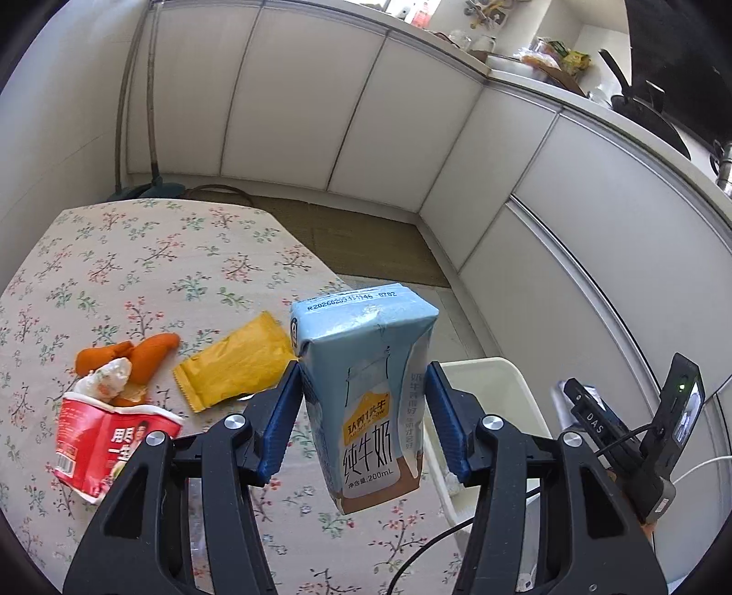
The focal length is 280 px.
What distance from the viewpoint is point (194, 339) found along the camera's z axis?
0.247 meters

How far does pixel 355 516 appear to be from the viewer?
0.614 ft

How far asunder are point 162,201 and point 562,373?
32.42 inches

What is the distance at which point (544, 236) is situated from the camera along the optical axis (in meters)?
0.563

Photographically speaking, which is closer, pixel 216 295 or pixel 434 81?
pixel 216 295

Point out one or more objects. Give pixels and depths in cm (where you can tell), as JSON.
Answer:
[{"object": "floral tablecloth", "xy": [137, 256], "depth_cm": 27.0}, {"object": "crushed red paper cup", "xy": [105, 440]}, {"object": "yellow wrapper", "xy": [234, 362], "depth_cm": 23.2}, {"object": "bin", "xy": [494, 380], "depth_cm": 39.7}, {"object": "crumpled tissue", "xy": [107, 377]}]

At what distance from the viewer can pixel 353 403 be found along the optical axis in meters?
0.095

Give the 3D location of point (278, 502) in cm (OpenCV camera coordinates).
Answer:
(-7.0, 16.2, 17.7)

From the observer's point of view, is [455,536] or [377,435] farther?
[455,536]

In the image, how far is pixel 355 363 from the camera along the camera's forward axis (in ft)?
0.299

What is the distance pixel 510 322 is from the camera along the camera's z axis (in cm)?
65.2

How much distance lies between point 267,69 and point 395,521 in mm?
987

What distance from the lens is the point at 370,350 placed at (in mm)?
93

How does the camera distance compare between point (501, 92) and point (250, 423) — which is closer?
point (250, 423)

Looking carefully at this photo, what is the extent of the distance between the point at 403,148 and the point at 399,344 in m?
0.951

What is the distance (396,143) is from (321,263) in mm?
669

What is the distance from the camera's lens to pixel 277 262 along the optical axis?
0.368 m

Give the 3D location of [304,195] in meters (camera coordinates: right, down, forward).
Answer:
(-0.224, -0.378, 0.957)
